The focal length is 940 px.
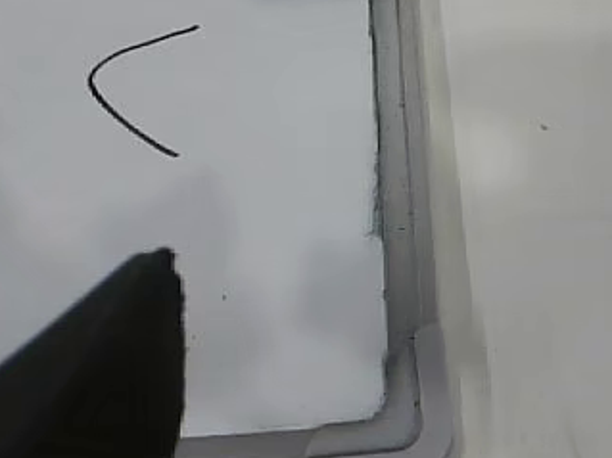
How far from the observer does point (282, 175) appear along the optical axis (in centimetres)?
34.8

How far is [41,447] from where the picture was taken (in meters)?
0.085

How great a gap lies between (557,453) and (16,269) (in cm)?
19.0

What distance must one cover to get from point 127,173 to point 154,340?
25.1 cm

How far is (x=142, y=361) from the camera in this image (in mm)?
107

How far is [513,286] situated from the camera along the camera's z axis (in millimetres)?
329

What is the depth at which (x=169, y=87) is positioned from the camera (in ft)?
1.222

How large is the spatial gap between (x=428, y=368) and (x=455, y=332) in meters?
0.028

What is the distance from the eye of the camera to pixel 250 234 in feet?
1.106

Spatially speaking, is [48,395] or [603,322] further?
[603,322]

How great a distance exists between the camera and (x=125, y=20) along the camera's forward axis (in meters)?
0.392

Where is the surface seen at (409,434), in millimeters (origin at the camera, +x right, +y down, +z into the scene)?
(31, 61, 291)

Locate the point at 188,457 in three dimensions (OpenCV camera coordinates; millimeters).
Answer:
(-34, 67, 298)

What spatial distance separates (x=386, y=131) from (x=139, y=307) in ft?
0.838

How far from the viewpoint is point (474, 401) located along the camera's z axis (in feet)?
1.023

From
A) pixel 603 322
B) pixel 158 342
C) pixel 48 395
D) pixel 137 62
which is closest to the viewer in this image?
pixel 48 395

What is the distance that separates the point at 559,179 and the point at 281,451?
5.58 inches

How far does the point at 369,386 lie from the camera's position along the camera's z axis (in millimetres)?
305

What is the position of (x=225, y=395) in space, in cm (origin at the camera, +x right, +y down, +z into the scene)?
(-2.4, 5.2, 31.0)

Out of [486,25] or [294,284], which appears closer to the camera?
[294,284]

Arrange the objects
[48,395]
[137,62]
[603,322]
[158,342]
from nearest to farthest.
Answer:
[48,395] → [158,342] → [603,322] → [137,62]

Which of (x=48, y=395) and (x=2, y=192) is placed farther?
(x=2, y=192)

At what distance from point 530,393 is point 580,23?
16.2 centimetres
